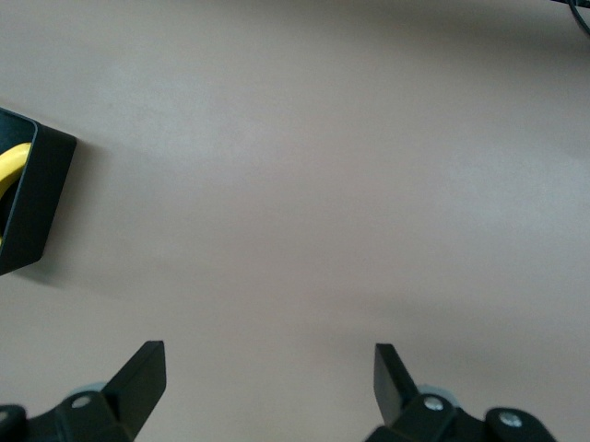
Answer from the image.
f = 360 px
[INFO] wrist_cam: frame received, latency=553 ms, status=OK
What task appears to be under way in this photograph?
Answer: Possibly picking or placing items
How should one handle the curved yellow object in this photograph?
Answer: Grip it gently, without squeezing
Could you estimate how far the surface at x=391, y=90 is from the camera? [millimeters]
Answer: 570
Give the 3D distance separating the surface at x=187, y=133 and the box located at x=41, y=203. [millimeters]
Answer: 249
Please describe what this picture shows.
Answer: Two black gripper fingers extend over a plain, pale surface, with a dark open container holding something yellow at the left edge and a dark cable in the upper right corner.
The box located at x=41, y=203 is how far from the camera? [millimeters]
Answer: 549
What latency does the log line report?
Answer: The reported latency is 553 ms.
